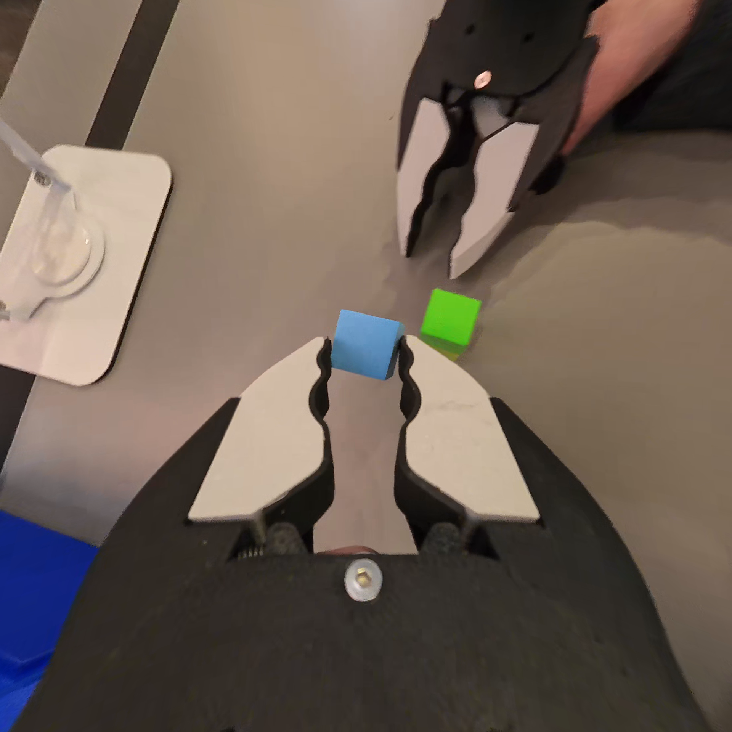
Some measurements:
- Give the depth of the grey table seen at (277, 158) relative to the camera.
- 0.281 m.
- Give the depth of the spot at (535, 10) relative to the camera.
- 0.141 m.
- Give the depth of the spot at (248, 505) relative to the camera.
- 0.064 m.
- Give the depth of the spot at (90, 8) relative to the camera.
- 0.345 m.
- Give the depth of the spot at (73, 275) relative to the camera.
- 0.285 m.
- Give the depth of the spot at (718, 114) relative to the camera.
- 0.212 m.
